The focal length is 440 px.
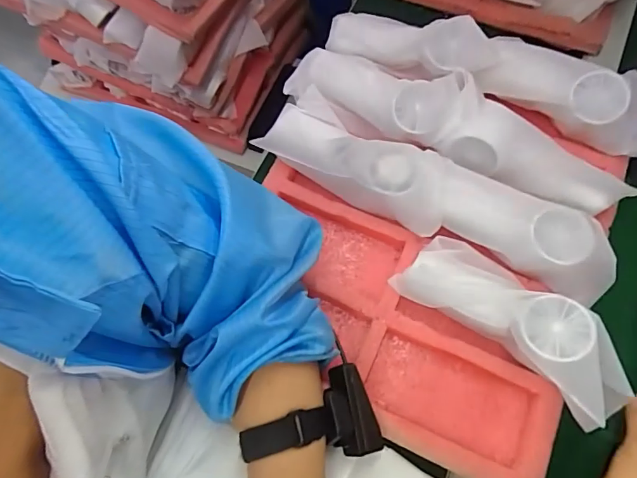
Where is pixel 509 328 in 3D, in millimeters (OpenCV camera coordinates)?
(161, 75, 371)

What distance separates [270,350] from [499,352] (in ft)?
0.701

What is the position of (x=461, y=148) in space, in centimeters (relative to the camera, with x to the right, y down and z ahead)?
(14.1, -8.9, 43.3)

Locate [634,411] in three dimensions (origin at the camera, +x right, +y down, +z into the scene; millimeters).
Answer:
(262, 143, 365)

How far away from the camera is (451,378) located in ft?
1.322

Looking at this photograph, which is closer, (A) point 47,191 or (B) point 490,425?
(A) point 47,191

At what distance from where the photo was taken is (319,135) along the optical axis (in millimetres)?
442

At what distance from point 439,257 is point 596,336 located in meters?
0.138

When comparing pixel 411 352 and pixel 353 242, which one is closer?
pixel 411 352

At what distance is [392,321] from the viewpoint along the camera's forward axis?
1.337ft

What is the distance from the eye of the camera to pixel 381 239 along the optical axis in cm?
45.1

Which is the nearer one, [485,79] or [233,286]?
[233,286]

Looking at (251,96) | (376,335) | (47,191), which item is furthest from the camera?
(251,96)

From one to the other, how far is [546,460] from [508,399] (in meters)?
0.052

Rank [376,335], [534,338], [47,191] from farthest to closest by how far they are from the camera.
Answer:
[376,335], [534,338], [47,191]

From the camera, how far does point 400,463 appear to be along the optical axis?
0.373 metres

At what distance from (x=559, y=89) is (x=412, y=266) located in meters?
0.240

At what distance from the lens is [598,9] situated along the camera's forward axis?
527mm

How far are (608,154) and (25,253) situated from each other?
515mm

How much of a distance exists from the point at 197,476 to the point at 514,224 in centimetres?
34.6

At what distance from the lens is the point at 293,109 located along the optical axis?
1.500 ft

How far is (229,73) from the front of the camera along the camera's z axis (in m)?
0.739

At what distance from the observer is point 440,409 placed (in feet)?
1.285
